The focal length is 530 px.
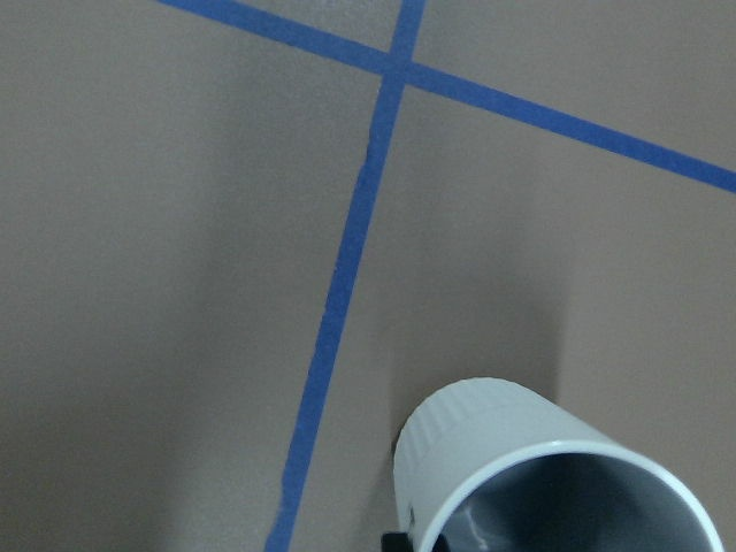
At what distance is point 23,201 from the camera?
0.658 ft

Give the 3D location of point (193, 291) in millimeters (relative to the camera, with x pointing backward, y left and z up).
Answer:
(-213, 70, -7)

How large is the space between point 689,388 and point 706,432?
0.025 m

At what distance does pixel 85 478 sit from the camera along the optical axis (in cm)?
20.7

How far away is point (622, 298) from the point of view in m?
0.251

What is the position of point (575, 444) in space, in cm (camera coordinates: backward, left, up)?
(-15.6, -6.1, -5.0)

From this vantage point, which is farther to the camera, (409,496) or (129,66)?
(129,66)

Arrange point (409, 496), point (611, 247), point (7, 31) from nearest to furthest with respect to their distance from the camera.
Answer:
1. point (409, 496)
2. point (7, 31)
3. point (611, 247)

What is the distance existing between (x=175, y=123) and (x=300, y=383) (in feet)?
0.382

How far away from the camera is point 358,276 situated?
22.6 cm

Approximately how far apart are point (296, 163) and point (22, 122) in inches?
4.06

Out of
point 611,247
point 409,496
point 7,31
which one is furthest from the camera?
point 611,247

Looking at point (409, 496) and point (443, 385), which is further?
point (443, 385)

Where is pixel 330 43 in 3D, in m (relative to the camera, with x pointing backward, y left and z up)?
(-0.221, 0.016, 0.096)

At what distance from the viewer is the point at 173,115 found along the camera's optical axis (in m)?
0.210

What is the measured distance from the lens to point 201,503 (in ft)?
0.708

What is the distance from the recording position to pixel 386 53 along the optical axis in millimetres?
227

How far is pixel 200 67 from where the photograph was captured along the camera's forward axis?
21.2 centimetres

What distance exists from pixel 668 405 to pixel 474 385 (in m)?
0.108

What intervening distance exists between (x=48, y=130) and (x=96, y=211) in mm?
34

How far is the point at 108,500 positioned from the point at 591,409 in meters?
0.213

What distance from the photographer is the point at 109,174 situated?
206 millimetres

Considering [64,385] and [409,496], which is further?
[64,385]
